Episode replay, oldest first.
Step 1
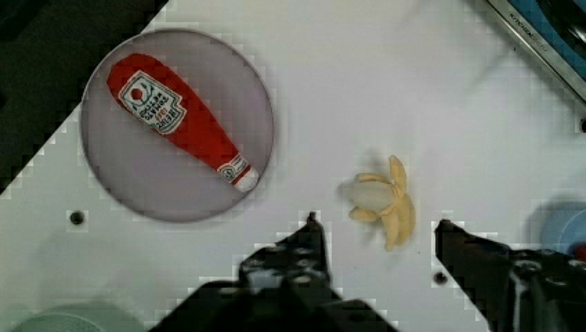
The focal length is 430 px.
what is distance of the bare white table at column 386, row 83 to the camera 0.575 m
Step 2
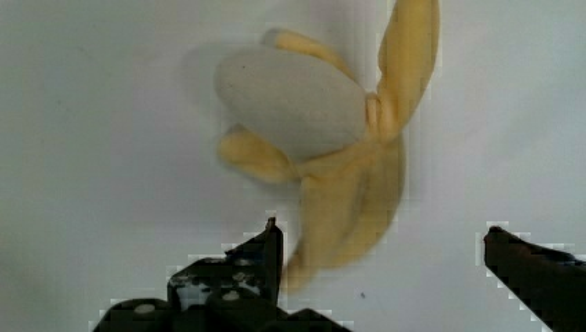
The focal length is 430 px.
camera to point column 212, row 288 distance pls 0.105 m
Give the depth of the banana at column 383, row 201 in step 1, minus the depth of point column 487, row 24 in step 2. 0.366 m
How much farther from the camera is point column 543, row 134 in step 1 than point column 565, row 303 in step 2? 0.448 m
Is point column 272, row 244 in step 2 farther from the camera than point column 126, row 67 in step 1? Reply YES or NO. NO
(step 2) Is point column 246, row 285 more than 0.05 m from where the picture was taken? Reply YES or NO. YES
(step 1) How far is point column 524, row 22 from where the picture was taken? 0.542 m
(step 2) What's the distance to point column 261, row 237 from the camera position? 0.143 m
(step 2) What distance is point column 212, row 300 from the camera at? 0.098 m
